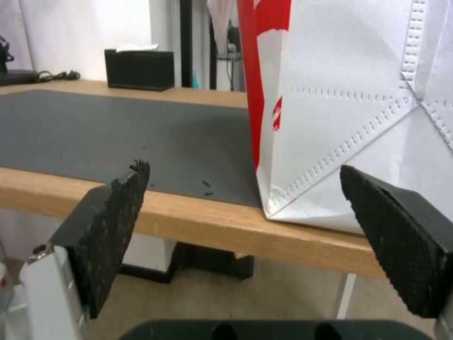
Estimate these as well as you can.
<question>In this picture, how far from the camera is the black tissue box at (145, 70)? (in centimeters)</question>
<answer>about 77 cm</answer>
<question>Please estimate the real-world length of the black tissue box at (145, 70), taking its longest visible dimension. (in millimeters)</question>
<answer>about 230 mm</answer>
